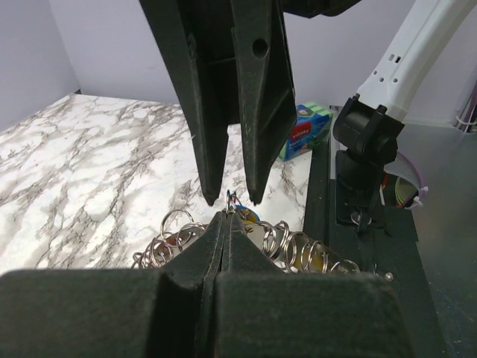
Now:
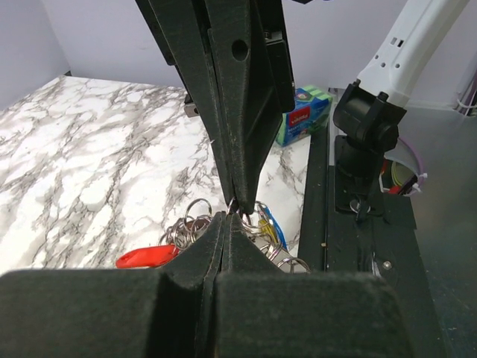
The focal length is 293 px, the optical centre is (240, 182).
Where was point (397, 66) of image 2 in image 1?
[395, 80]
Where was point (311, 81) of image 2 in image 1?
[312, 98]
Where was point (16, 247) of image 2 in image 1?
[20, 255]
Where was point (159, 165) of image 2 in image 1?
[163, 178]
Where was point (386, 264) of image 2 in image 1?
[388, 275]
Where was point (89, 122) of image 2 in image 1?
[96, 137]
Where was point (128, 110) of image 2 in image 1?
[134, 126]
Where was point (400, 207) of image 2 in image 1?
[401, 220]
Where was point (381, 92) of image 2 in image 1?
[379, 105]
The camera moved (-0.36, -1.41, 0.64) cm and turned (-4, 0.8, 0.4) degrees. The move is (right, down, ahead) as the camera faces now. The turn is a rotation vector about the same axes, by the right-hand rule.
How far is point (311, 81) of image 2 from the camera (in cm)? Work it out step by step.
Match in image 1: (312, 98)
Lens distortion: small
Without the rotation = (312, 98) rotated by (4, -0.8, -0.4) degrees = (309, 75)
Parallax in y = 75 - 81 = -6 px, too small to triangulate
Estimated depth ≈ 72.4 cm
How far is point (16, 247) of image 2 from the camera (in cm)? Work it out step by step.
Match in image 1: (20, 255)
Lens distortion: small
Without the rotation = (20, 255) rotated by (4, -0.8, -0.4) degrees = (17, 236)
Parallax in y = 236 - 247 = -11 px
Pixels from centre = 236 - 182 = 54 px
Depth = (focal length · move down - pixels from centre · move ahead) / parallax = (293 · (-1.41) - 54 · 0.64) / (-11) = (-413.13 - 34.56) / (-11) = -447.69 / (-11) = 40.7 cm
